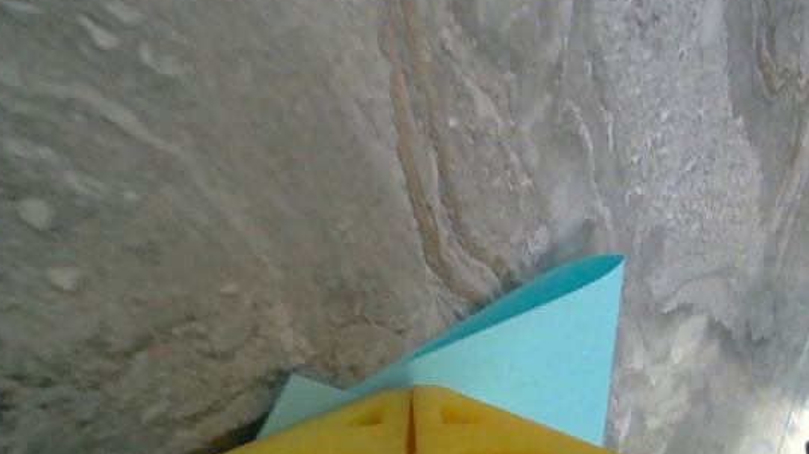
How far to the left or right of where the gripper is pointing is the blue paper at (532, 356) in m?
0.025m right to line up with the blue paper at (532, 356).

